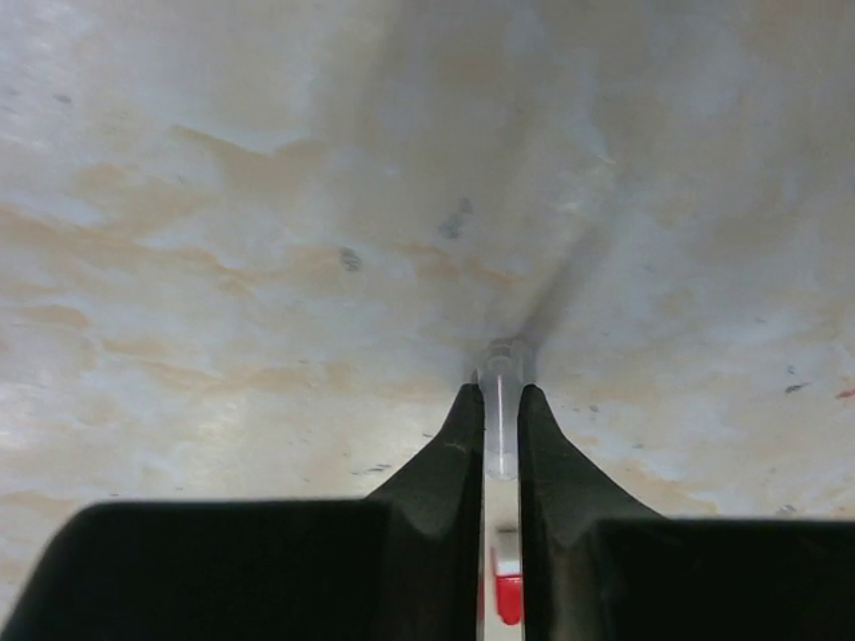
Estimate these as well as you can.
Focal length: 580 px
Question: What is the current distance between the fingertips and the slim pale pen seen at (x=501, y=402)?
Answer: The gap is 2 mm.

